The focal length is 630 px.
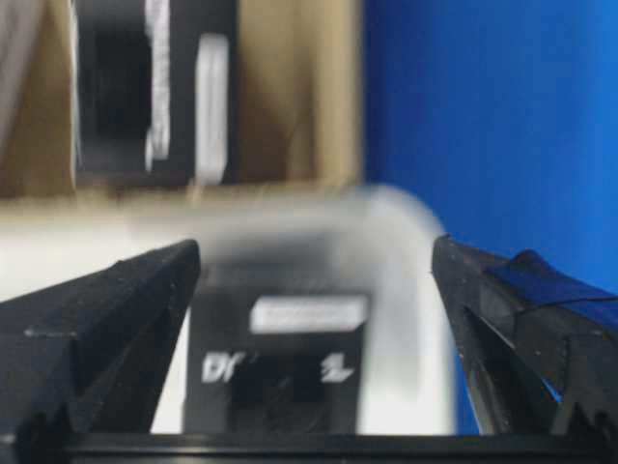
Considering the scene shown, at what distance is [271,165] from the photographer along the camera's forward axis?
0.808 feet

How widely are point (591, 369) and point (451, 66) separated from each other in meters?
0.193

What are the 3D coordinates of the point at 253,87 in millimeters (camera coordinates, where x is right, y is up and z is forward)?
(-20, 59, 240)

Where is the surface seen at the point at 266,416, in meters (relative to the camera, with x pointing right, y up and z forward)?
(-0.013, -0.056, 0.202)

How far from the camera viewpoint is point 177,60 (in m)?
0.184

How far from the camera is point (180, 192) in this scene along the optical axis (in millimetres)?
188

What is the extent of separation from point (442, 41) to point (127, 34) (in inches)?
5.01

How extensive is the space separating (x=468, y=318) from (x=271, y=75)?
0.140 m

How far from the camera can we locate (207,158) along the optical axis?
0.626 ft

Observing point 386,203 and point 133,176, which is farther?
point 386,203

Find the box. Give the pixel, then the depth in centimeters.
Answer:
(281, 362), 20.3 centimeters

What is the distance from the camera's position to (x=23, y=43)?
0.212m

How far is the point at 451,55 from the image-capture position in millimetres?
251

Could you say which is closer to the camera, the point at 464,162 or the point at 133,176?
the point at 133,176

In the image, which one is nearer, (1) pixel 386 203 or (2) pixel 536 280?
(2) pixel 536 280

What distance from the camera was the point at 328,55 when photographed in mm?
208

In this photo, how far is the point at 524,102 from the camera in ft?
0.846
